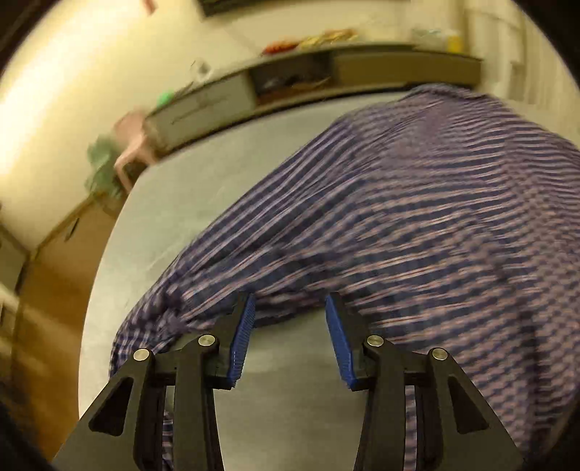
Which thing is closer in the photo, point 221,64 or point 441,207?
point 441,207

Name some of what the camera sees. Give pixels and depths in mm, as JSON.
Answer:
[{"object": "pink plastic stool", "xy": [132, 145], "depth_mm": 1228}]

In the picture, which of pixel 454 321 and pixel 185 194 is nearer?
pixel 454 321

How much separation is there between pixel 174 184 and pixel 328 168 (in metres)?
0.180

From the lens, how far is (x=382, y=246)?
4.75 inches

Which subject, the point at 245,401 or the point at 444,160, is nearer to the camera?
the point at 245,401

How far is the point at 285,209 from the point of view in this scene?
153 millimetres

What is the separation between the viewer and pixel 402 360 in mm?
65

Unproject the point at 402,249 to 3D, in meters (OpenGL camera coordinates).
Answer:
(0.064, -0.004, -0.116)

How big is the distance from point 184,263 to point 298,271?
8.2 centimetres

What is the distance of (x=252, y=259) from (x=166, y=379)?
0.273ft

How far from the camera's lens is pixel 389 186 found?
0.142m

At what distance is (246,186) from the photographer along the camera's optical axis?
0.620ft

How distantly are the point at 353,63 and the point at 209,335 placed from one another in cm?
136.3

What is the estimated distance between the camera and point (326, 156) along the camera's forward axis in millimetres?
179

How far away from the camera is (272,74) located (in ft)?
3.587

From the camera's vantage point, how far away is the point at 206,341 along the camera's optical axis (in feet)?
0.239

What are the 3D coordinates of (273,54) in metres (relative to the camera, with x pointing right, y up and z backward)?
(-0.090, 1.122, -1.010)
